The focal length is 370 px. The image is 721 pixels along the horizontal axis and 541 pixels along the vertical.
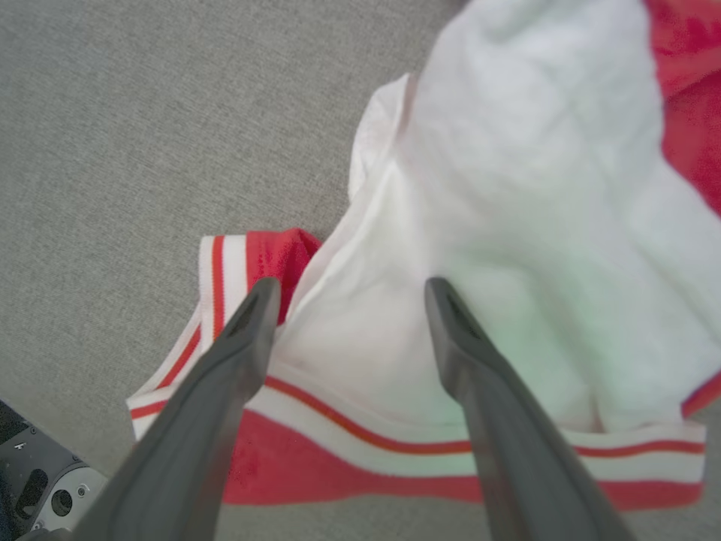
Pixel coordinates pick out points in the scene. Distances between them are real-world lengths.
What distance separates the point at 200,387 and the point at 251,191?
10.2 cm

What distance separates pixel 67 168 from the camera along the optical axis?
163mm

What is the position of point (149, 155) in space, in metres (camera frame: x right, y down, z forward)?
(-0.095, -0.052, 0.159)

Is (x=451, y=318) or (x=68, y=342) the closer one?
(x=451, y=318)

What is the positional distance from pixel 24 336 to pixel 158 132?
0.396 feet

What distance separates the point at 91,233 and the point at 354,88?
5.36 inches

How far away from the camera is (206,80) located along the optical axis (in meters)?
0.159

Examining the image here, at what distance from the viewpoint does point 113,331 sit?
16.3 cm

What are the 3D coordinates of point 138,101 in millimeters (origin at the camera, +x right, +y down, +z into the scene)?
(-101, -77, 160)

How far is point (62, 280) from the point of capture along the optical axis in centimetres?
16.5

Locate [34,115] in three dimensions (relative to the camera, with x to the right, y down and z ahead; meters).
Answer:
(-0.157, -0.075, 0.164)

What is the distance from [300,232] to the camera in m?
0.136

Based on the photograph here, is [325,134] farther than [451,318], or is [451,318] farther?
[325,134]

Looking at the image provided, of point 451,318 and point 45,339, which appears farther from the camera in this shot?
point 45,339

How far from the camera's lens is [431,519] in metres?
0.152

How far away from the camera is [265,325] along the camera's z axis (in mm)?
92

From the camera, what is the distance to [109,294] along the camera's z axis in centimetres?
16.3

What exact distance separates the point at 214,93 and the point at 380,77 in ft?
0.240

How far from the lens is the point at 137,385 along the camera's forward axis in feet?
0.531

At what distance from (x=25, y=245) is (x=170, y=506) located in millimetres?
180

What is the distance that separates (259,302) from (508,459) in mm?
65
